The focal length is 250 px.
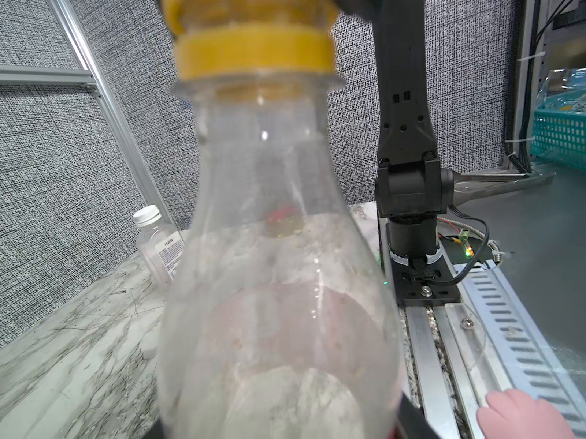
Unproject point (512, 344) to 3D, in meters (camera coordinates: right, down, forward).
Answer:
(0.203, 0.109, 0.230)

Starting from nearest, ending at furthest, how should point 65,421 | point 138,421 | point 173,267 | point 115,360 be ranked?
1. point 138,421
2. point 65,421
3. point 115,360
4. point 173,267

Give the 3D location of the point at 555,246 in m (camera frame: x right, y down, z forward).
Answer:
(0.335, 0.032, 0.319)

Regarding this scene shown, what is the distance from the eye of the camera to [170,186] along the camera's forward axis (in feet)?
2.526

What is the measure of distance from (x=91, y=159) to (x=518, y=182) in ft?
3.200

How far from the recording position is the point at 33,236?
0.534 metres

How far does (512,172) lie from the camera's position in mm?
535

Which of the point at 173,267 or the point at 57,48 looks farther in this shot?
the point at 57,48

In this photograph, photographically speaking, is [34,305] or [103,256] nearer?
[34,305]

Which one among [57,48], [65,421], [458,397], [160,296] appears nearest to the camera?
[458,397]

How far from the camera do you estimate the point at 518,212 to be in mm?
404

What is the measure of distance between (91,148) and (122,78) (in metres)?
0.198

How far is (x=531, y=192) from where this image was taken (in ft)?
1.457

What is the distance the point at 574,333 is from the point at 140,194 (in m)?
0.930

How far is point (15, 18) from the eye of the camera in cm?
53.7

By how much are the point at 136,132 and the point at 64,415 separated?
0.658m

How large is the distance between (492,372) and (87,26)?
39.36 inches

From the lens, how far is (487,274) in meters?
0.309

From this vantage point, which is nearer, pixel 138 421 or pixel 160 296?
pixel 138 421

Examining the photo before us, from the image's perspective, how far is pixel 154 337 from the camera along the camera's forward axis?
368 millimetres

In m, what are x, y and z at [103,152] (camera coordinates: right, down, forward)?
(-0.533, -0.176, 0.680)

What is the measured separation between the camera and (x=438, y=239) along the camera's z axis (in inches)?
15.50

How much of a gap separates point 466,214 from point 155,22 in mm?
775
